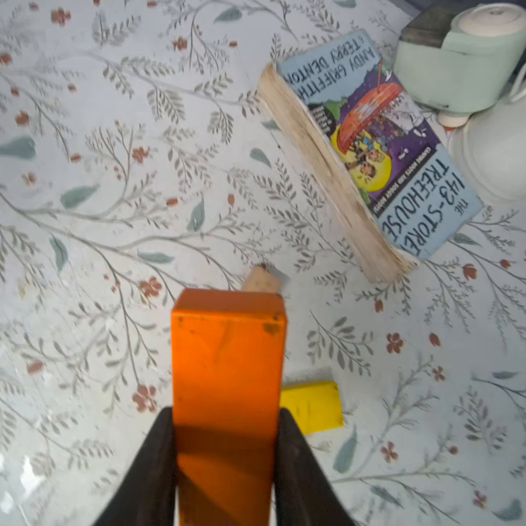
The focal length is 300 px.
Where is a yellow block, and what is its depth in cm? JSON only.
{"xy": [310, 400], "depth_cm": 21.9}
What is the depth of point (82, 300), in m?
0.223
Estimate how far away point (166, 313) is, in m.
0.230
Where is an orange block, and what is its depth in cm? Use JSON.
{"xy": [229, 327], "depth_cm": 7.5}
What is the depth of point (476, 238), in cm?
28.6
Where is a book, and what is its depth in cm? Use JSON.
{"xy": [395, 187], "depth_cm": 25.0}
